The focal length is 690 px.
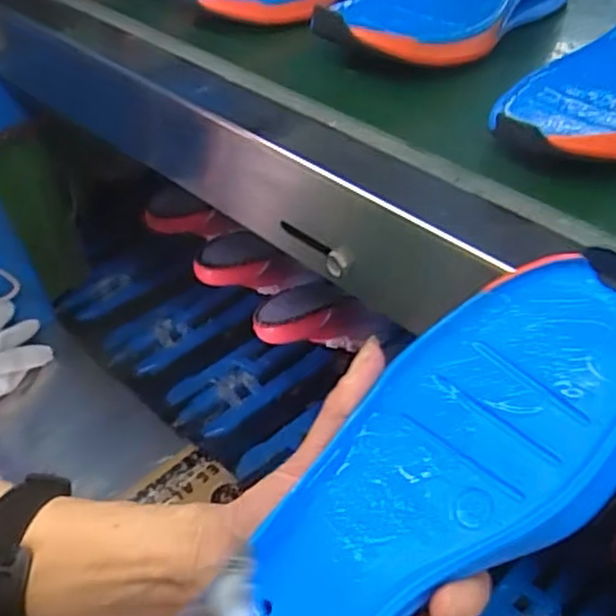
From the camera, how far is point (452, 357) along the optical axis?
27.7 centimetres

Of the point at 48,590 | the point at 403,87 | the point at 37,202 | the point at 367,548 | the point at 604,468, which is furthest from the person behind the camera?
the point at 37,202

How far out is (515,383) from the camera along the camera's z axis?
10.25 inches

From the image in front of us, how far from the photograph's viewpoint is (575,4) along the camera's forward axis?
0.534 m

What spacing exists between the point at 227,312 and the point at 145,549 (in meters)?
0.605

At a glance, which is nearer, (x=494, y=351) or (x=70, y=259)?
(x=494, y=351)

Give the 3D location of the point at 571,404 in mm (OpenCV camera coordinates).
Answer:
(96, 35, 245)

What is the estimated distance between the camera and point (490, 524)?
0.787ft

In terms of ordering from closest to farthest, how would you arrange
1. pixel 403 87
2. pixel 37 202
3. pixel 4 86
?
pixel 403 87 → pixel 4 86 → pixel 37 202

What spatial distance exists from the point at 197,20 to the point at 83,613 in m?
0.417

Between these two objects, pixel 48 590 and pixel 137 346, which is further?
pixel 137 346

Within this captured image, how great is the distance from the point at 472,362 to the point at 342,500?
76 millimetres

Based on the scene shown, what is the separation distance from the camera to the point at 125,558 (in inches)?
11.91

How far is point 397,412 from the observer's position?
0.280m

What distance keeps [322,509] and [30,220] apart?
0.731 meters

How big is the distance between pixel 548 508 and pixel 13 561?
223 millimetres

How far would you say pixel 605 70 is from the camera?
402 millimetres

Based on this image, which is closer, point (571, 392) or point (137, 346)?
point (571, 392)

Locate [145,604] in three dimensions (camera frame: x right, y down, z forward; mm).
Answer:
(-71, 130, 304)

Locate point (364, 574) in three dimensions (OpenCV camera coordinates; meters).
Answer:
(0.021, 0.098, 0.251)

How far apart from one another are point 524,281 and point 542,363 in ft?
0.109

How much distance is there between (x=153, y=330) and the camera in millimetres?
897

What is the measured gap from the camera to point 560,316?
0.258 metres
